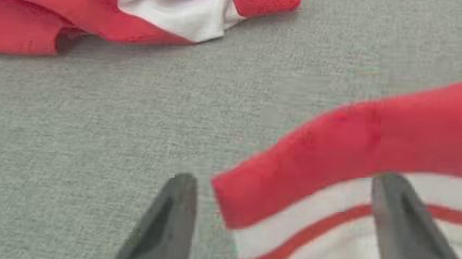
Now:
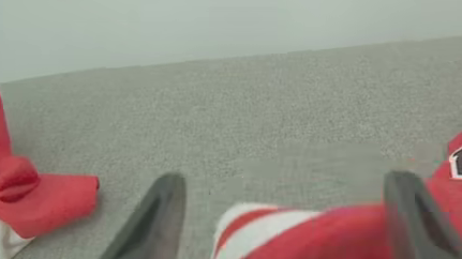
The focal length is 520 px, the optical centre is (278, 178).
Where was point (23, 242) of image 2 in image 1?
[236, 19]
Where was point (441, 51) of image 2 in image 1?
out of view
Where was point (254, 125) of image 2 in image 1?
out of view
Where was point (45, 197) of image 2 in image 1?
out of view
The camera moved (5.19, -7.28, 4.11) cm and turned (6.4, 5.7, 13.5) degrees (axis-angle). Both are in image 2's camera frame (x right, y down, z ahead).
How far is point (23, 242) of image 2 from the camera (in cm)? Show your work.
Match in image 1: (236, 19)
Lens distortion: small
With the camera's turn undone = (236, 19) rotated by (-6.4, -5.7, -13.5) degrees = (156, 98)
Parallax in y = 98 - 242 = -144 px
Pixels from centre = 98 - 178 = -80 px
Depth = (focal length * move down - pixels from centre * move ahead) / parallax = (520 * (-7.28) - (-80) * 4.11) / (-144) = (-3785.6 - (-328.8)) / (-144) = -3456.8 / (-144) = 24.0 cm
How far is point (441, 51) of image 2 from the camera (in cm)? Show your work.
Match in image 1: out of view, so can't triangulate
Estimated depth ≈ 38.4 cm
